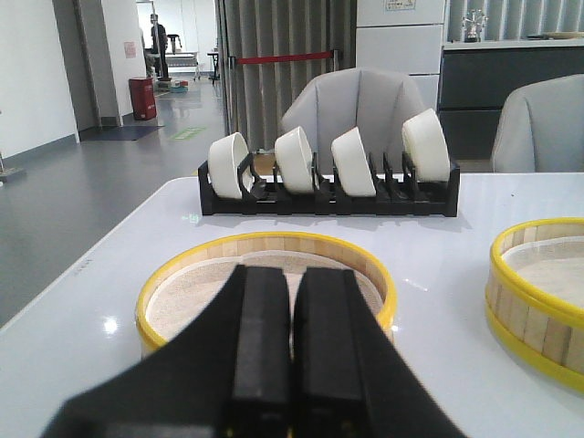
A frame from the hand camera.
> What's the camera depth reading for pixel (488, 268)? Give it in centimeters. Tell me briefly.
It's roughly 54.3 cm from the lens.
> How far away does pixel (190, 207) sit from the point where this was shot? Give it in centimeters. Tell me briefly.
Close to 77.5 cm.
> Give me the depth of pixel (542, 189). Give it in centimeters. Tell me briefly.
I'd estimate 81.2 cm.
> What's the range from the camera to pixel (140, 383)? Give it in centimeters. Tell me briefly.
It's roughly 6.8 cm from the lens.
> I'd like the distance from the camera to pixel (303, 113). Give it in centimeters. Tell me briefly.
Roughly 160.4 cm from the viewpoint.
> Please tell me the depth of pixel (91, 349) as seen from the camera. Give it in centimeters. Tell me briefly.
I'd estimate 42.4 cm.
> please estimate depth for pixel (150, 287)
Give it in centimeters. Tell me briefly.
Roughly 40.2 cm.
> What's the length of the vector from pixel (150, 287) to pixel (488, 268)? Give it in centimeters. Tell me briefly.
Best guess: 39.0 cm.
